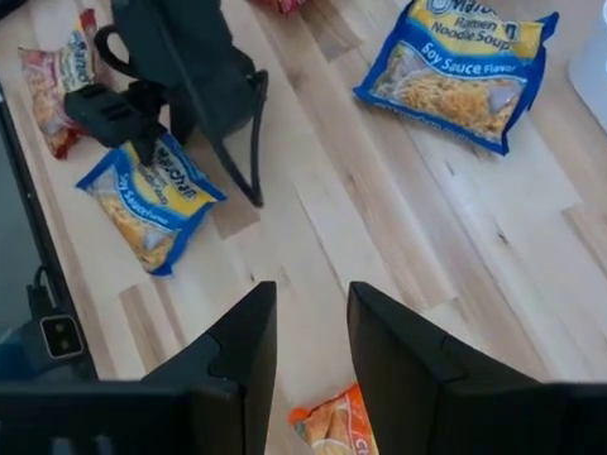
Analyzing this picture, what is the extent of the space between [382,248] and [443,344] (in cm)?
32.3

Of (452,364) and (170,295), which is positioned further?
(170,295)

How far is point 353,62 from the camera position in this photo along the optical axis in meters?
0.423

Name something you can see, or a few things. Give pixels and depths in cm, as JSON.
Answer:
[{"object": "blue noodle packet", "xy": [151, 195], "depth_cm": 39.4}]

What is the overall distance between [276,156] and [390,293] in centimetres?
17.6

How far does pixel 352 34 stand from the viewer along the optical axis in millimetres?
427

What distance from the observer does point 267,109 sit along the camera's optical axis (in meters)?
0.431

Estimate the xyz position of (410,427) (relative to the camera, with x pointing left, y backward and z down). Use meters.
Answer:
(-0.018, -0.070, 0.034)

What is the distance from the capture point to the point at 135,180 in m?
0.397

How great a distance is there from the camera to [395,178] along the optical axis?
399 mm

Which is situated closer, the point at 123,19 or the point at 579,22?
the point at 123,19

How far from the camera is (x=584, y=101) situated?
376 millimetres

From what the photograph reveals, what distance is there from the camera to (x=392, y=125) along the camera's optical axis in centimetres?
40.7

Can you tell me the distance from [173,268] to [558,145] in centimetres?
38.3

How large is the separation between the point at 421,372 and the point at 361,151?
0.359 meters

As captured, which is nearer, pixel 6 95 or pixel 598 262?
pixel 598 262

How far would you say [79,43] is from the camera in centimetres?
41.9

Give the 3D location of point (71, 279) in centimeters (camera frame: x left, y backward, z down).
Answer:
(25.8, -43.8, 5.8)
